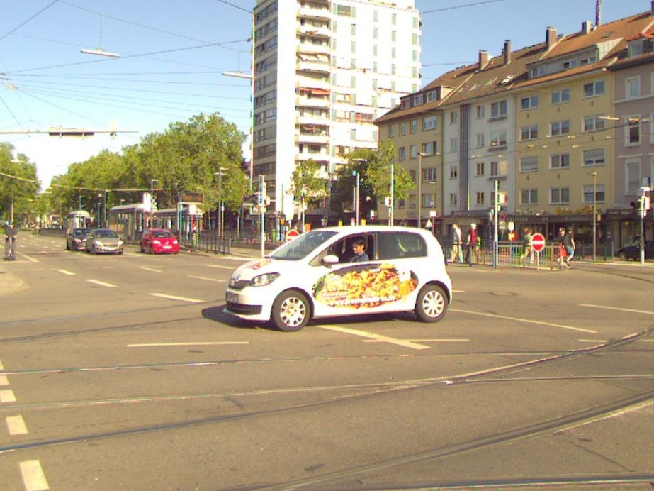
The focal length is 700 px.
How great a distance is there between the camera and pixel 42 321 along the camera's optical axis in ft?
32.7

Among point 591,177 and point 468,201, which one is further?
point 468,201

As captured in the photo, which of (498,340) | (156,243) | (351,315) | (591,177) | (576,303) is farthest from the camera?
(591,177)

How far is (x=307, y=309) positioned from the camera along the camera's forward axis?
10.1 m

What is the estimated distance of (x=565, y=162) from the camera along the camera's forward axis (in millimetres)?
60557

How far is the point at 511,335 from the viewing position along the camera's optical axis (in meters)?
9.56

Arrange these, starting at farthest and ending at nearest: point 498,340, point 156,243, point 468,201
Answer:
point 468,201
point 156,243
point 498,340

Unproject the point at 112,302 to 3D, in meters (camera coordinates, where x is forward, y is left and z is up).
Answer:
(12.42, 3.89, -0.99)

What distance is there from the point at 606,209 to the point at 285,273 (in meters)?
50.8

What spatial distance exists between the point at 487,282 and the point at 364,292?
25.5 ft

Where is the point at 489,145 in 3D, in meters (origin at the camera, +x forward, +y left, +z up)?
(68.57, -15.63, 9.31)

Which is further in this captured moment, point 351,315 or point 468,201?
point 468,201

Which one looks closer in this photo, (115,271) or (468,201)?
(115,271)

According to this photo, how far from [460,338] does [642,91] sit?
51357 mm

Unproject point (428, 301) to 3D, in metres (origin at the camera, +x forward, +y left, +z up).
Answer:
(11.16, -1.57, -0.84)

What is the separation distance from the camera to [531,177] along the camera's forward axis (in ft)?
210

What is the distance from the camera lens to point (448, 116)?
73994mm

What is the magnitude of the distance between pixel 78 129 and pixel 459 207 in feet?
152

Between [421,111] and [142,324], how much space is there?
233 feet

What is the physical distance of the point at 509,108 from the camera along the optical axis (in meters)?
66.0

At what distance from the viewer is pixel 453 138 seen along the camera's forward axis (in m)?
75.6

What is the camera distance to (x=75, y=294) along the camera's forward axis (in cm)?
1394

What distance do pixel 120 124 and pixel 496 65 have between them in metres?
50.1
